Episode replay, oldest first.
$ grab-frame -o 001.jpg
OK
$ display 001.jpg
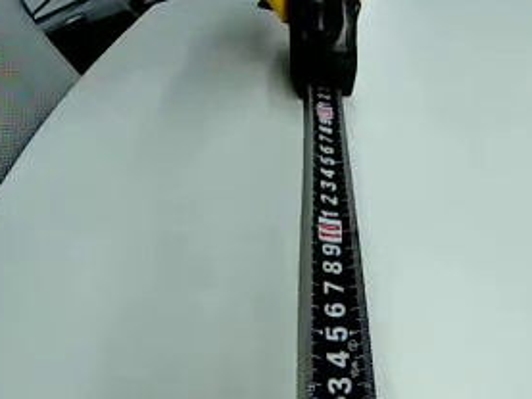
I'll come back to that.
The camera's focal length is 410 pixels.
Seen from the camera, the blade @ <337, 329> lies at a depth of 13.8 centimeters.
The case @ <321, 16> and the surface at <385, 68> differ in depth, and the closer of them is the case @ <321, 16>.
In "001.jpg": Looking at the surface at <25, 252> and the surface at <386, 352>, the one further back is the surface at <25, 252>.
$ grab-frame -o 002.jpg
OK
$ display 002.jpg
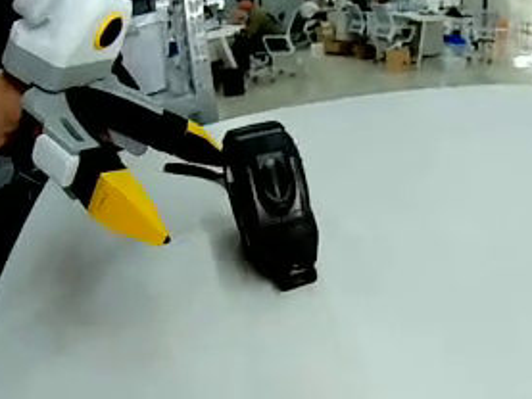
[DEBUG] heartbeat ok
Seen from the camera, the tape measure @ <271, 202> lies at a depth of 24.6 centimeters.
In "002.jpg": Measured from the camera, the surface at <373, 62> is 465.3 centimeters away.
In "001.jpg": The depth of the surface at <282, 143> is 24.4 centimeters.
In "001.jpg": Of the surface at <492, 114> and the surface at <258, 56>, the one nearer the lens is the surface at <492, 114>.
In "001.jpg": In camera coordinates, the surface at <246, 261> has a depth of 18.3 centimeters.
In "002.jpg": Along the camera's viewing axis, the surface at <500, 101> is 57.4 centimeters out.
